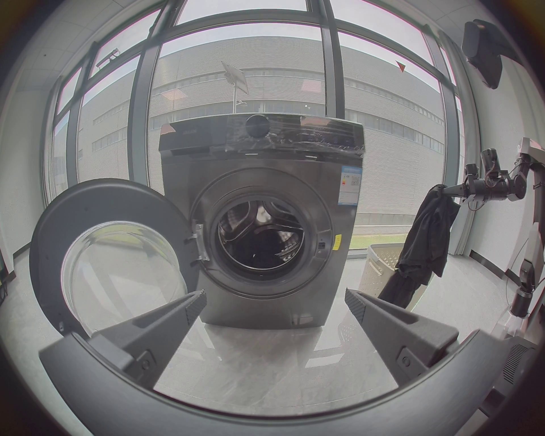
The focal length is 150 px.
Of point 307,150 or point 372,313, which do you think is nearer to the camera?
point 372,313

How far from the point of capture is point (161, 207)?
301 mm

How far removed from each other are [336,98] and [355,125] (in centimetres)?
64.4

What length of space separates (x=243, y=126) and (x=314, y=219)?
0.320 meters

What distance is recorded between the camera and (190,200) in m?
0.400

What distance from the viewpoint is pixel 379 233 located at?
1.157m

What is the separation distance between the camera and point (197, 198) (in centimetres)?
39.8

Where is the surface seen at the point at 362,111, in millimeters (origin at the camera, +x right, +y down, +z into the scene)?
(667, -779, 832)

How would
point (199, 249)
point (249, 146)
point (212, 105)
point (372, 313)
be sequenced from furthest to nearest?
point (212, 105)
point (199, 249)
point (249, 146)
point (372, 313)

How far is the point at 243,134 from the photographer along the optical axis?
0.337 metres

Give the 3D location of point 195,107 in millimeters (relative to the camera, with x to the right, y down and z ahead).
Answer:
(-554, -808, 848)

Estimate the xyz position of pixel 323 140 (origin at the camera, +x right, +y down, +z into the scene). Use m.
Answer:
(0.133, -0.199, 0.341)

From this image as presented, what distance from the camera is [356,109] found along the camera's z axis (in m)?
0.826

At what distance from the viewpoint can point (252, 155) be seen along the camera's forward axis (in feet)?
1.174

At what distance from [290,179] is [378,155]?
1036mm

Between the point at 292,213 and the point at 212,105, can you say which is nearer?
the point at 292,213

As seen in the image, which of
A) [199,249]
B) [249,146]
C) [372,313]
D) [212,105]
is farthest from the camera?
[212,105]

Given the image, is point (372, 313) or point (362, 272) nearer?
point (372, 313)

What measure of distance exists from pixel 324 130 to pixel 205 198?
377 millimetres

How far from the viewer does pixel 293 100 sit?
84.5cm

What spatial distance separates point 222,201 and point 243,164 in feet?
0.394

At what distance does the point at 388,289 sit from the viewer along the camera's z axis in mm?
470

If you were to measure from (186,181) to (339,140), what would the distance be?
43.4 centimetres
